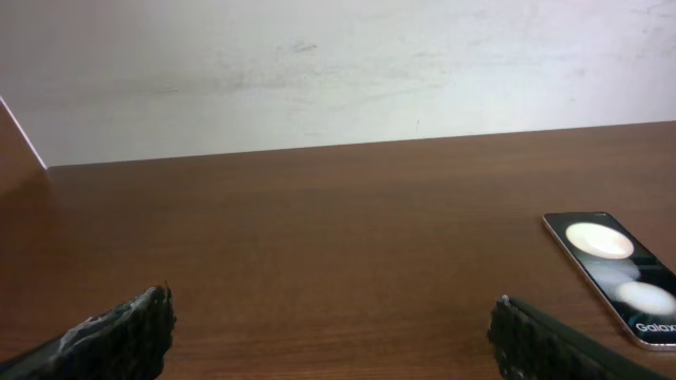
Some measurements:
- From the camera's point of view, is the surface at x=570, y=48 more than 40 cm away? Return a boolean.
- True
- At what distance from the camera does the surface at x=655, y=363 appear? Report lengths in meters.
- 0.24 m.
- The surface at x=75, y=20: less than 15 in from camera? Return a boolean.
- False
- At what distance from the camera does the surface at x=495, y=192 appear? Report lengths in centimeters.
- 45 cm.
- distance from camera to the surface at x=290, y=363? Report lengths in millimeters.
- 264 mm.
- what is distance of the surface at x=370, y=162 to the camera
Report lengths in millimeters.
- 556 mm.
